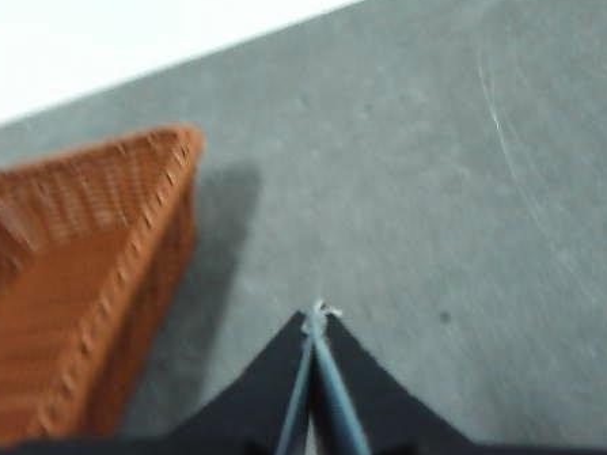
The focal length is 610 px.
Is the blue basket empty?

The basket is orange-brown rather than blue, and the part in view looks empty.

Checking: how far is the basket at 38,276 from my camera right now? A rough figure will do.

42 cm

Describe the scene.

An orange-brown woven basket sits at the left on a grey surface, partly cut off by the edge of the view. A dark gripper reaches in from the bottom, and a white area shows at the top left. The rest of the surface is mostly bare, with a few small marks and a thin pale line.

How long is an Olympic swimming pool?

50 metres

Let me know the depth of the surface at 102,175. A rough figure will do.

43 cm

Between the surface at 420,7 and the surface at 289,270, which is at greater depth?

The surface at 420,7

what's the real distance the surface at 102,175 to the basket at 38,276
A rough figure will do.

8 cm

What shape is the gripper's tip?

Narrow and pointed

